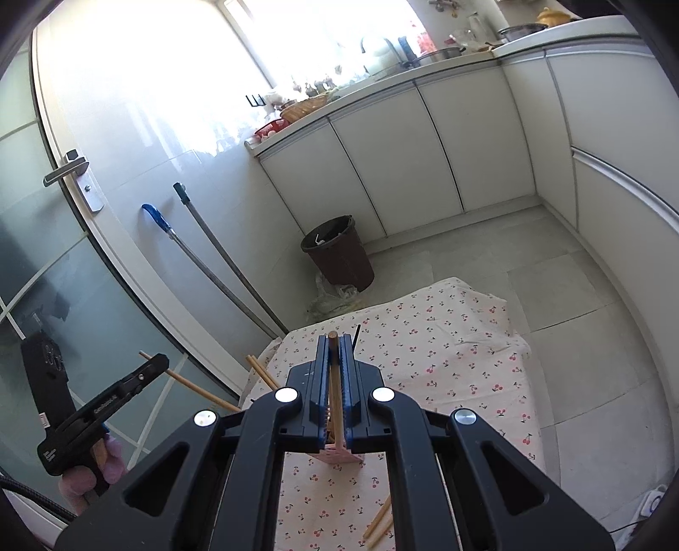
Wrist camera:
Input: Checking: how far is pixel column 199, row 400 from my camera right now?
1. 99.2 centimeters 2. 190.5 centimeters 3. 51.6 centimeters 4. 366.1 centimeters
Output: 3
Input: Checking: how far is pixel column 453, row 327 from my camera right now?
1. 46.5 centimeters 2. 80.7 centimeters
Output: 1
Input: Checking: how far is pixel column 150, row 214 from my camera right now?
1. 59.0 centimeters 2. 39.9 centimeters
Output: 1
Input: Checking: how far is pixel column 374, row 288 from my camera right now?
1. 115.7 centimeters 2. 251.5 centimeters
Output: 1
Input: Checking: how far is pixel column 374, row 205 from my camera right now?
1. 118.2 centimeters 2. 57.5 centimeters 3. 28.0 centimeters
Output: 1
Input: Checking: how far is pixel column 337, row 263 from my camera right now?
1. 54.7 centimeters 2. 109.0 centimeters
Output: 2
